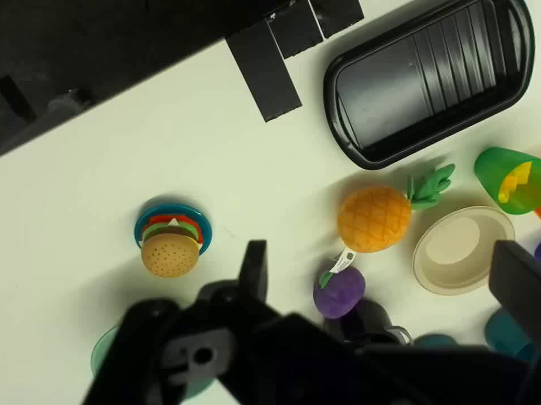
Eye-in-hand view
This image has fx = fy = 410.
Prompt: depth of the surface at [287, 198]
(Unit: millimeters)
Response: 571

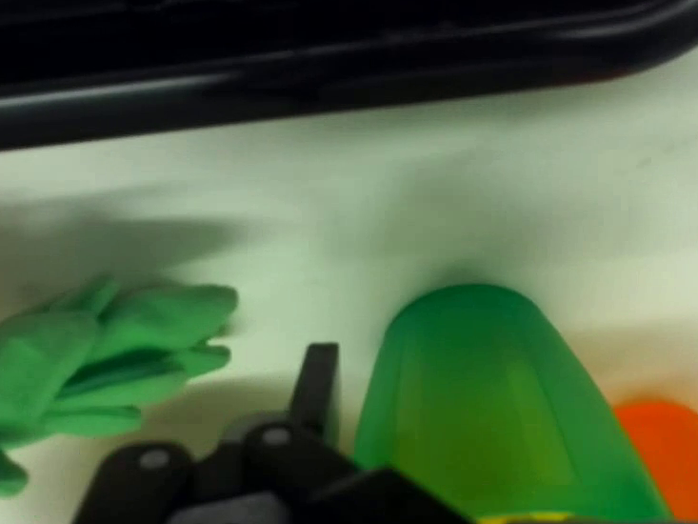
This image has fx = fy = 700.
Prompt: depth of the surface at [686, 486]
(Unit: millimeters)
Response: 191

